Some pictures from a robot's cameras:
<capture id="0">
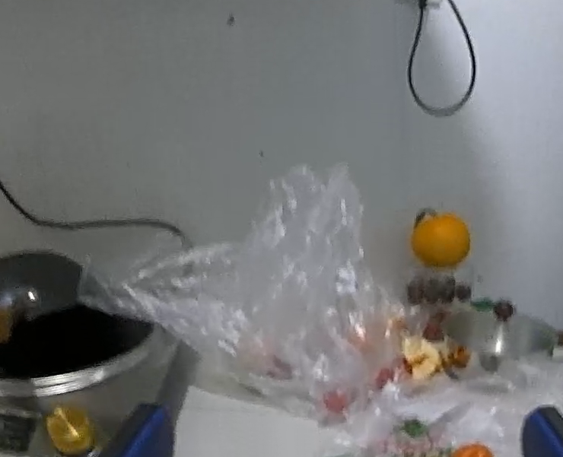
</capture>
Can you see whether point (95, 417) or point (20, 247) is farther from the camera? point (20, 247)
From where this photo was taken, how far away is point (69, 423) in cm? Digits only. 32.9
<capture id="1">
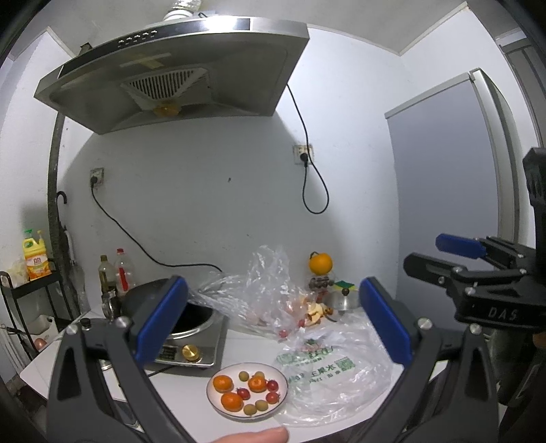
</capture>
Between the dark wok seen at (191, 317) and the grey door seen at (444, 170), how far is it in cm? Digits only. 95.0
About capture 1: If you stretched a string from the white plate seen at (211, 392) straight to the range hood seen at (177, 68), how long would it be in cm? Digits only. 90.5
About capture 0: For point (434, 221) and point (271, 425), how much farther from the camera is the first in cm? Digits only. 22.3
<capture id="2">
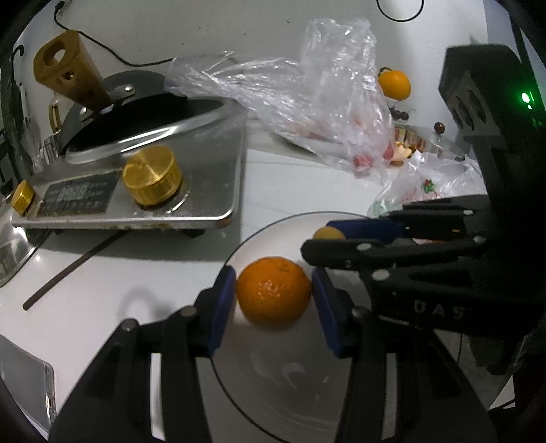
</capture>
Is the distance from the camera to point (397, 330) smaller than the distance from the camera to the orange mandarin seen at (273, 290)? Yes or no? Yes.
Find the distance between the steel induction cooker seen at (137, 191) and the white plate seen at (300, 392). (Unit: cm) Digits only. 15.5
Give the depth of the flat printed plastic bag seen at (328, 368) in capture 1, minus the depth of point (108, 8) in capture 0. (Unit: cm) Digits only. -30.7
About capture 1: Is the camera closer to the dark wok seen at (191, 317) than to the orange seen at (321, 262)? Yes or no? Yes.
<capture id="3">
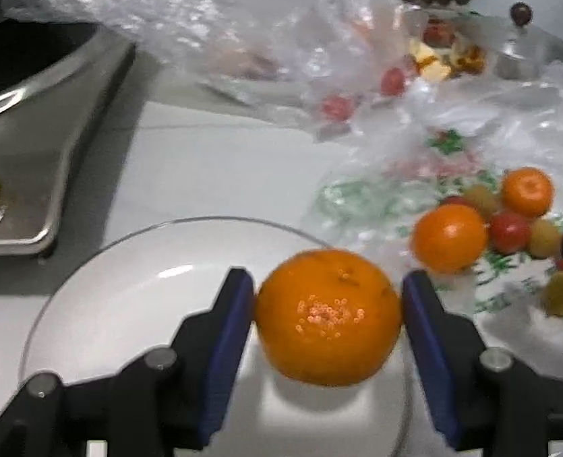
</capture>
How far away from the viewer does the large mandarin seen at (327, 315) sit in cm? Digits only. 10.8
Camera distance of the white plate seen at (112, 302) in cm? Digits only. 20.9
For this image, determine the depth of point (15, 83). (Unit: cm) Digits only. 24.7
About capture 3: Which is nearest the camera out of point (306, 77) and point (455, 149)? point (455, 149)
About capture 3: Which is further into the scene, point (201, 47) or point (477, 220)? point (201, 47)
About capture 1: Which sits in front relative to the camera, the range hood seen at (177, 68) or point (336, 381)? point (336, 381)
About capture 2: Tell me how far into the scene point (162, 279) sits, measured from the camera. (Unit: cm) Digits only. 15.6
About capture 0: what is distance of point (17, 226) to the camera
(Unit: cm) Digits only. 75.4
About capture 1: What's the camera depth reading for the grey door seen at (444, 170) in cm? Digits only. 51.5
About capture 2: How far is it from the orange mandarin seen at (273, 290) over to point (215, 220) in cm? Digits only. 5.4
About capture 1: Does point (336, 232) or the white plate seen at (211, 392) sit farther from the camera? point (336, 232)
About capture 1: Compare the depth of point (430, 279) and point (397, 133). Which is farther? point (397, 133)
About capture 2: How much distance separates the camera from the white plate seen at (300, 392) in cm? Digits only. 9.0
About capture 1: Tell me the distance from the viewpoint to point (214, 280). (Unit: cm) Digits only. 72.4
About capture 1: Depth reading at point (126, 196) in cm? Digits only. 77.8
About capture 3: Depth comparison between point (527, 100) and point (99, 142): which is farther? point (99, 142)
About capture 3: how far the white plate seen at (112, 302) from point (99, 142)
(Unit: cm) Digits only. 20.3
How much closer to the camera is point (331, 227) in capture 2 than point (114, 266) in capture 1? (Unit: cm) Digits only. 54.8
